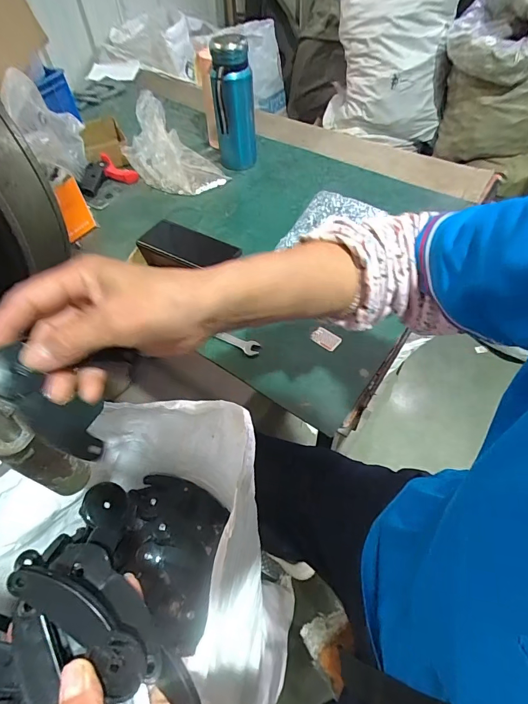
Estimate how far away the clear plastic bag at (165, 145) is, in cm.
72.6
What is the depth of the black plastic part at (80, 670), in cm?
21.4
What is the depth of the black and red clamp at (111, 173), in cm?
71.2
